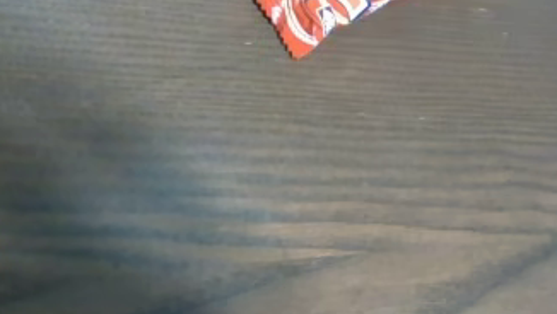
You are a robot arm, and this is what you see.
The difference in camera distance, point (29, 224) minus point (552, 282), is -2.9 inches.
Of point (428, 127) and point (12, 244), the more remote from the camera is point (428, 127).
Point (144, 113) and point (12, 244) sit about 2.7 inches from each other.
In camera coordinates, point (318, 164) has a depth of 9.1 inches.
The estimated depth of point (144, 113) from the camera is 8.3 inches.
